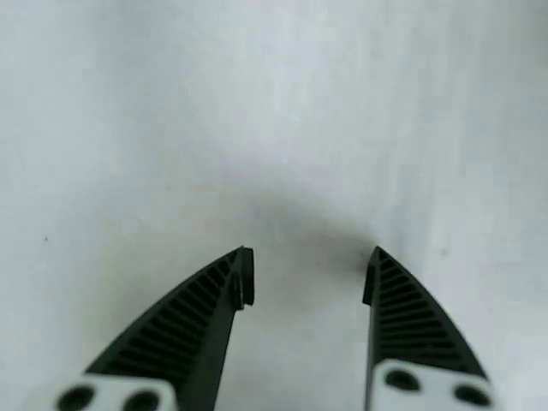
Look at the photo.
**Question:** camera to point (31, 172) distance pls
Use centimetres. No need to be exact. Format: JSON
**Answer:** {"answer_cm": 17}

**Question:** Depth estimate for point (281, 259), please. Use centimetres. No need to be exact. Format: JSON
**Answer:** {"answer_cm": 15}

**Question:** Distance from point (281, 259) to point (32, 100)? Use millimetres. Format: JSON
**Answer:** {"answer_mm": 125}

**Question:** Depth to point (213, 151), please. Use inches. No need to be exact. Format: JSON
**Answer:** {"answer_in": 6}

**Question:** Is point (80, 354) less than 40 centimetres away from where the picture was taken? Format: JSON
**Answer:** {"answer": true}

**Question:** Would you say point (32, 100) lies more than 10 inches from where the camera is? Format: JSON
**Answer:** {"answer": false}

